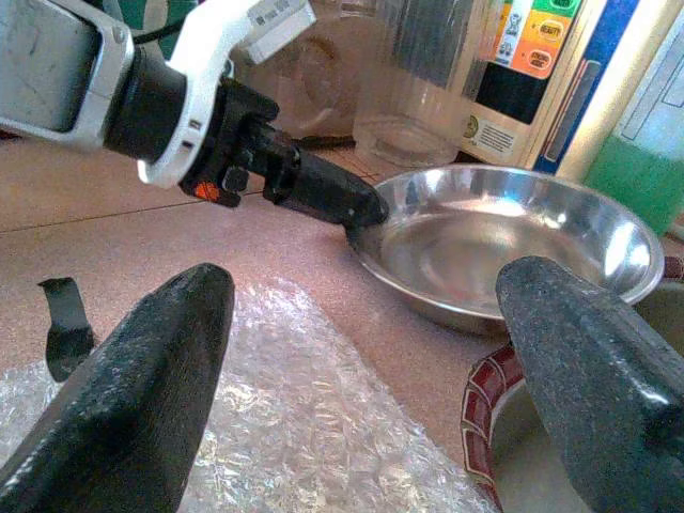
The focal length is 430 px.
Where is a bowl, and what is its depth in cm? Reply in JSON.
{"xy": [503, 234], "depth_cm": 28.7}
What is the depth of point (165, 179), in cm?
19.0
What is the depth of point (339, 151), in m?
0.390
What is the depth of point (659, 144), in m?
0.254
